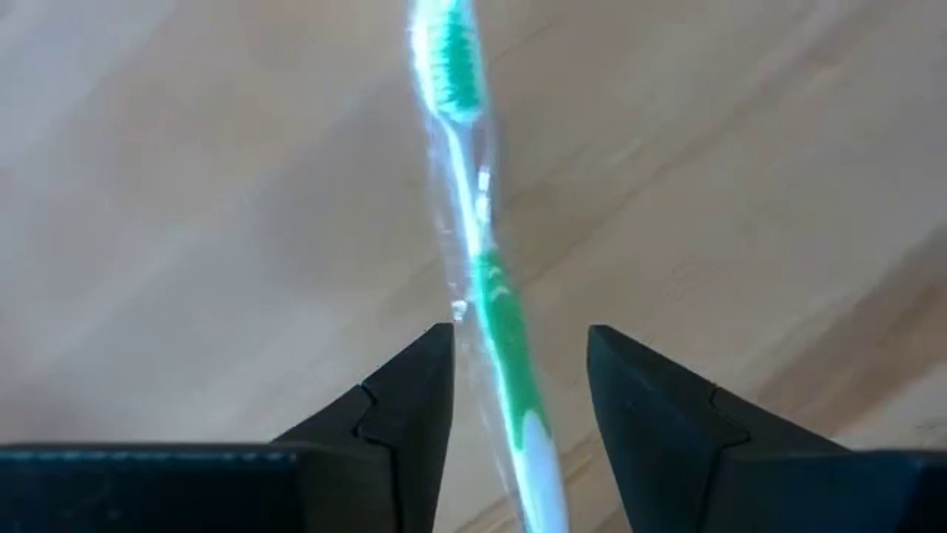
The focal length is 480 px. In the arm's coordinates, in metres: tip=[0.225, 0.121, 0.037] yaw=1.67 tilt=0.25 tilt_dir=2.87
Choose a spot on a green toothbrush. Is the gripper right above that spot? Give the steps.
Green toothbrush: pixel (489, 296)
Spot straight below the gripper: (502, 325)
Gap right in the picture: about -0.003 m
Gap up in the picture: about 0.008 m
Picture right, in the arm's axes = (cos(yaw), sin(yaw)) = (cos(1.67), sin(1.67)) = (-0.099, 0.995)
Picture up, in the arm's axes = (-sin(yaw), cos(yaw)) = (-0.995, -0.099)
Move = gap right * picture right + gap up * picture up = -0.003 * (-0.099, 0.995) + 0.008 * (-0.995, -0.099) = (-0.008, -0.004) m
Goal = tip + move = (0.225, 0.121) + (-0.008, -0.004) = (0.217, 0.117) m
Distance to move = sqrt((-0.008)^2 + (-0.004)^2) = 0.009 m
Lined up (within 0.02 m)? 0.009 < 0.02, so yes
